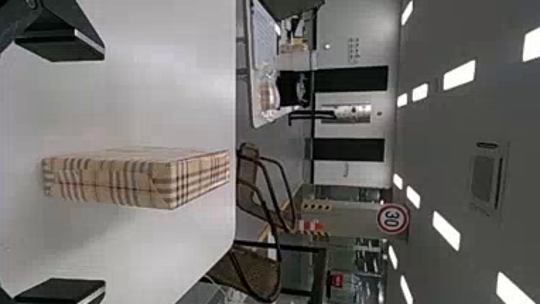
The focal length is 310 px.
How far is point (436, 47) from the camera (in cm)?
580.8
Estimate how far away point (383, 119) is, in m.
9.68
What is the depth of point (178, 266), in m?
0.42
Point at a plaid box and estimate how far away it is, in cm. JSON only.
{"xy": [140, 177], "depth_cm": 19.0}
